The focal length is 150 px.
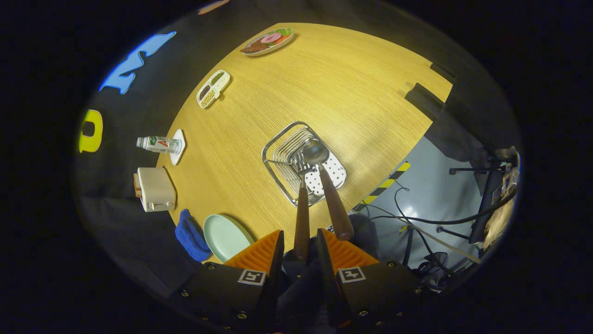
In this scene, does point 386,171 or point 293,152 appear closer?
point 386,171

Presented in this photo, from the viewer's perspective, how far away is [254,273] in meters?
0.064

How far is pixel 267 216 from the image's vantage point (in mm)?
299

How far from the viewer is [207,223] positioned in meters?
0.343

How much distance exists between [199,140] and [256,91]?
269 millimetres

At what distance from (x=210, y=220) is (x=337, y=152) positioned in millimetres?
382

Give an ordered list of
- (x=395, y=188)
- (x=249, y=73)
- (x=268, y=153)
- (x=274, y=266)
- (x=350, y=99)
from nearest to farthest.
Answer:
(x=274, y=266) → (x=350, y=99) → (x=268, y=153) → (x=249, y=73) → (x=395, y=188)

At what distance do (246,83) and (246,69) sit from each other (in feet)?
0.293

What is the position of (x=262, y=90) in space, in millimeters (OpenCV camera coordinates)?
(-99, -238, 332)

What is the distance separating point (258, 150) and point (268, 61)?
34.2 centimetres

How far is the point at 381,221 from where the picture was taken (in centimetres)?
94.1

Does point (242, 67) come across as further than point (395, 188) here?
No

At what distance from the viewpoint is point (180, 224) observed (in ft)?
1.106

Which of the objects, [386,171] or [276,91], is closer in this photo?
[386,171]

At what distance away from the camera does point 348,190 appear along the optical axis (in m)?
0.243

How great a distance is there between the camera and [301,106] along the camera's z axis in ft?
0.950

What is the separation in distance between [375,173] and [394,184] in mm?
898

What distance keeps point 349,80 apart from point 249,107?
0.256 m

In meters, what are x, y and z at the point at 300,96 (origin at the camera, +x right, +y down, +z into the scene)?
(0.000, -0.185, 0.292)

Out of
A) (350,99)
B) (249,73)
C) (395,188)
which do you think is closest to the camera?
(350,99)

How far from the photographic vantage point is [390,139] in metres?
0.221

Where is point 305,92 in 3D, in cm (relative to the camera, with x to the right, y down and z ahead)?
(1.0, -19.7, 28.9)

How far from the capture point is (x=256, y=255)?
0.092 meters
